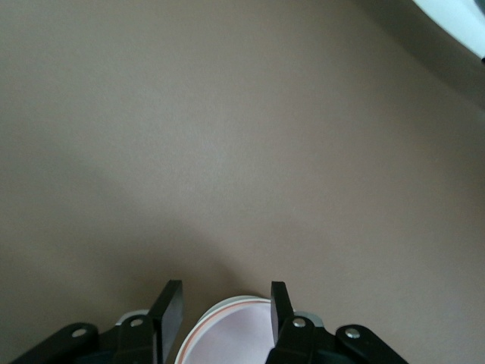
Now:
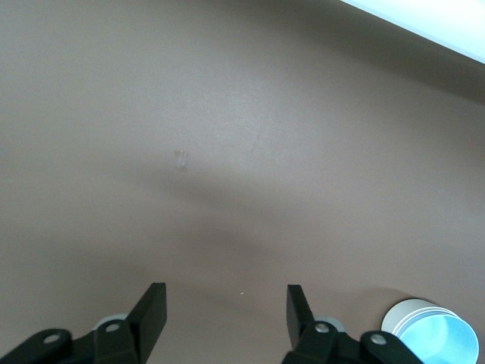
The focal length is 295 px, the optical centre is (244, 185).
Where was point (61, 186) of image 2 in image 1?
out of view
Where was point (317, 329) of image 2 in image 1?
on the gripper
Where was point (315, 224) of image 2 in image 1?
[131, 121]
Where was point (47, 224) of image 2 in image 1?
out of view
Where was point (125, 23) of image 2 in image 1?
out of view
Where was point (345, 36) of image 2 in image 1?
out of view
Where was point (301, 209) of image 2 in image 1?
[115, 89]
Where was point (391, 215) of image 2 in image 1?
[255, 155]
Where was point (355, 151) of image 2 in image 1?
[230, 38]
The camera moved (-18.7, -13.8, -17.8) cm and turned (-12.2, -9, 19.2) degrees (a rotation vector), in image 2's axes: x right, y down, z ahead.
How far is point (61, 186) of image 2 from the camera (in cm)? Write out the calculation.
Match in image 1: out of view, so can't triangulate
Estimated depth ≈ 41.1 cm
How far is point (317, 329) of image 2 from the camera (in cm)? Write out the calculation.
Match in image 1: it moves with the camera, so can't triangulate
Estimated depth ≈ 11.0 cm
